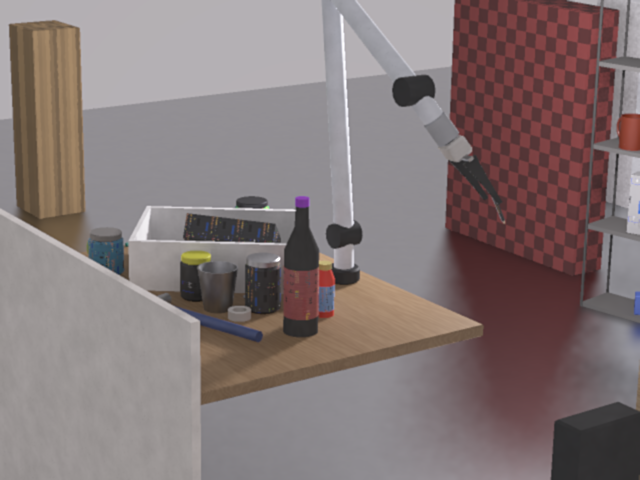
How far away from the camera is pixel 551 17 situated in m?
5.575

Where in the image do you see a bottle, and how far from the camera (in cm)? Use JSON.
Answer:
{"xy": [301, 276], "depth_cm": 325.4}

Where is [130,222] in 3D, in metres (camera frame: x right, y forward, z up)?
(-0.778, 6.288, 0.072)

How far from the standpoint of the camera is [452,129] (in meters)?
3.120

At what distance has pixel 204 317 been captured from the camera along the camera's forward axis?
3337 mm

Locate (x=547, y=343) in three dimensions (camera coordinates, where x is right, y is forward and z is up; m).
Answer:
(0.745, 5.016, -0.339)

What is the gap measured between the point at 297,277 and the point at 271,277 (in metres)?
0.162

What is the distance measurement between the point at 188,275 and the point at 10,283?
0.461 meters

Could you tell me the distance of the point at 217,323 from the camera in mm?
3311

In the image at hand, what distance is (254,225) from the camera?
362.2 cm

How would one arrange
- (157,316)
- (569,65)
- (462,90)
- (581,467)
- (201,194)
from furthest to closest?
(201,194)
(462,90)
(569,65)
(157,316)
(581,467)

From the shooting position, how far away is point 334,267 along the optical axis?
11.987ft

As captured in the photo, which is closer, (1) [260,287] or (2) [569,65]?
(1) [260,287]

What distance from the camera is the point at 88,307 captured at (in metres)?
3.294

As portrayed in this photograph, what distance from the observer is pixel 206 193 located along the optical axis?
6741 millimetres

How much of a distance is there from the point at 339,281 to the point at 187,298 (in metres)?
0.375

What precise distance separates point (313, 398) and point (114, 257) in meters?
1.096

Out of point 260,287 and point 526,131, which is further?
point 526,131
